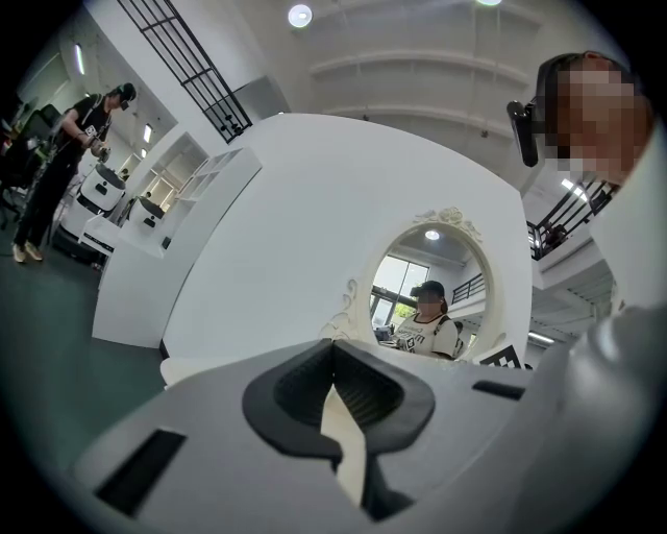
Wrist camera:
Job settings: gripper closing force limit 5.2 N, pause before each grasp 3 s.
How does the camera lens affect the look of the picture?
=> Strong fisheye distortion with dark corners.
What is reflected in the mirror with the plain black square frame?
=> The mirror's frame is actually pale, rounded and ornate, and it reflects a person in a dark cap.
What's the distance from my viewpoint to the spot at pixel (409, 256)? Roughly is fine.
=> ~63 cm
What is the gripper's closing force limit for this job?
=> The gripper's closing force limit is 5.2 N.
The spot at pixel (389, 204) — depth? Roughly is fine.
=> ~73 cm
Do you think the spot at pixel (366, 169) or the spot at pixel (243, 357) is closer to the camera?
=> The spot at pixel (243, 357)
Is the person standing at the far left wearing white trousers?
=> No, they are dark.
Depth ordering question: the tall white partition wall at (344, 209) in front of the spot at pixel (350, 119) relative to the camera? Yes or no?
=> Yes
